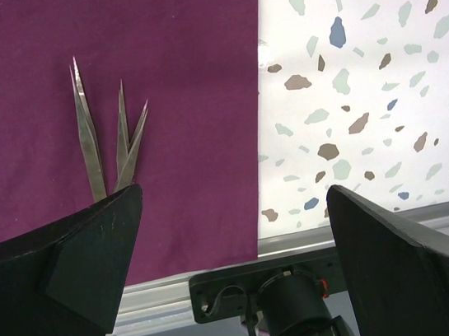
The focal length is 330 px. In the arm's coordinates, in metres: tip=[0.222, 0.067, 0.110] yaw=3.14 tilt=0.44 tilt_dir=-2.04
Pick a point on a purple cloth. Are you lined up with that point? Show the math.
Purple cloth: at (161, 21)
Where the gripper would land: (206, 115)
Gap right in the picture ~ -0.025 m
Gap up in the picture ~ 0.065 m
Picture right, in the arm's axes = (cos(yaw), sin(yaw)) = (cos(3.14), sin(3.14)) = (-1.000, 0.002)
Picture up, in the arm's axes = (-sin(yaw), cos(yaw)) = (-0.002, -1.000)
Move = gap right * picture right + gap up * picture up = -0.025 * (-1.000, 0.002) + 0.065 * (-0.002, -1.000) = (0.025, -0.065) m
New position = tip + move = (0.222, 0.067) + (0.025, -0.065) = (0.247, 0.002) m
Distance to move = sqrt(0.025**2 + (-0.065)**2) = 0.070 m
Lined up (within 0.02 m)? 0.070 >= 0.02, so no
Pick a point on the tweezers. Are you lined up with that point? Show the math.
Tweezers: at (127, 149)
Where the gripper would land: (206, 115)
Gap right in the picture ~ -0.058 m
Gap up in the picture ~ -0.018 m
Picture right, in the arm's axes = (cos(yaw), sin(yaw)) = (cos(3.14), sin(3.14)) = (-1.000, 0.002)
Picture up, in the arm's axes = (-sin(yaw), cos(yaw)) = (-0.002, -1.000)
Move = gap right * picture right + gap up * picture up = -0.058 * (-1.000, 0.002) + (-0.018) * (-0.002, -1.000) = (0.058, 0.018) m
New position = tip + move = (0.222, 0.067) + (0.058, 0.018) = (0.280, 0.085) m
Distance to move = sqrt(0.058**2 + 0.018**2) = 0.061 m
Lined up (within 0.02 m)? 0.061 >= 0.02, so no
